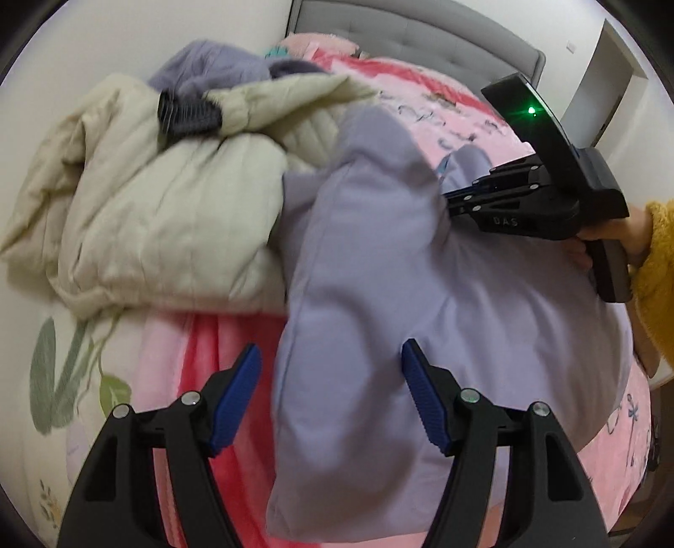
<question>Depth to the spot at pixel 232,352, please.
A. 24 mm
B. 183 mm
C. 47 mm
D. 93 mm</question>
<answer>B</answer>
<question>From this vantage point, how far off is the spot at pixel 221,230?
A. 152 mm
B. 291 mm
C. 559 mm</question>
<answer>A</answer>
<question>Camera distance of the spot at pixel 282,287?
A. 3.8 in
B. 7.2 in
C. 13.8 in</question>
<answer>B</answer>
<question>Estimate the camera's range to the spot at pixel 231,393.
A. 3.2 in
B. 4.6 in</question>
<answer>A</answer>
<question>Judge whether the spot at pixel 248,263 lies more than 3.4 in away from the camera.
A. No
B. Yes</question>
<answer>B</answer>
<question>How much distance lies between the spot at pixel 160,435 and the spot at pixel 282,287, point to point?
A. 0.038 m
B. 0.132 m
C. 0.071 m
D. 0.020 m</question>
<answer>B</answer>
